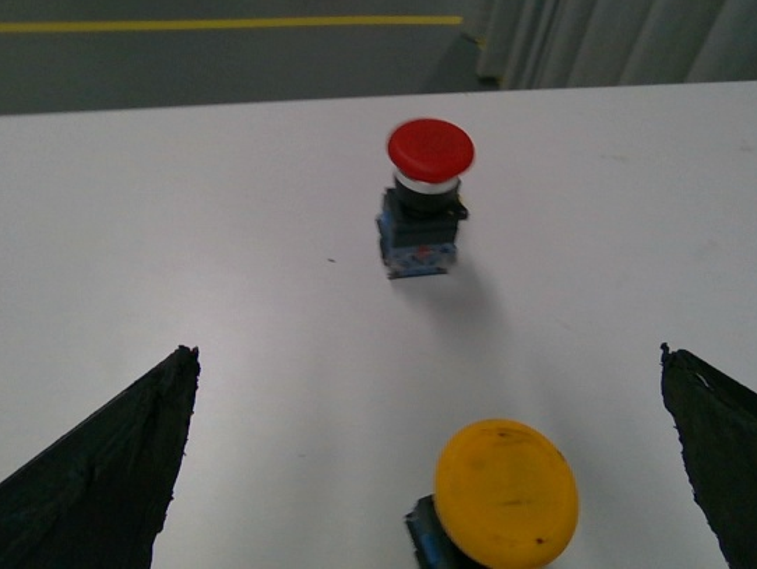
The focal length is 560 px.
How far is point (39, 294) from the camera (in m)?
0.26
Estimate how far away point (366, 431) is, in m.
0.23
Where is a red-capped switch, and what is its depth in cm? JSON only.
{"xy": [428, 199], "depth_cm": 24.4}
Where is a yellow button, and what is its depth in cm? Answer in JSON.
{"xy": [504, 490], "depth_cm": 14.3}
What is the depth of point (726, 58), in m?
0.83
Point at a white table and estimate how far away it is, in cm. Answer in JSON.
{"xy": [136, 246], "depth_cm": 28.6}
